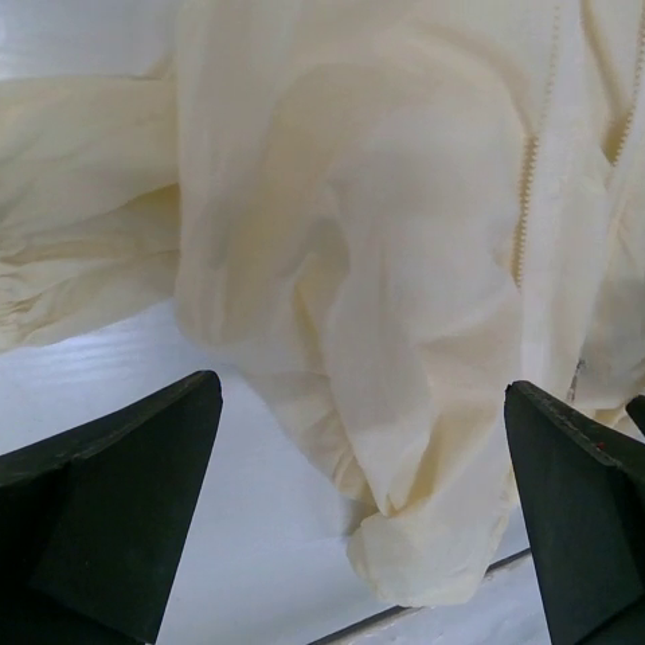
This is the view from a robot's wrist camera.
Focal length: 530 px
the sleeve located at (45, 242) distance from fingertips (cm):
12.4
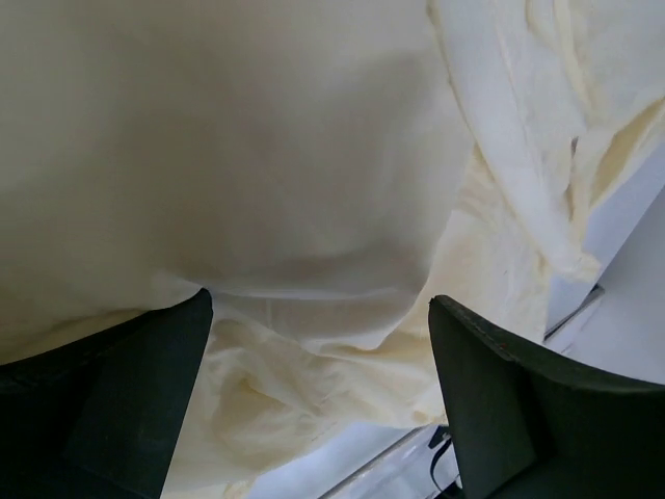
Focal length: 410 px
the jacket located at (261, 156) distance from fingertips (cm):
5.5
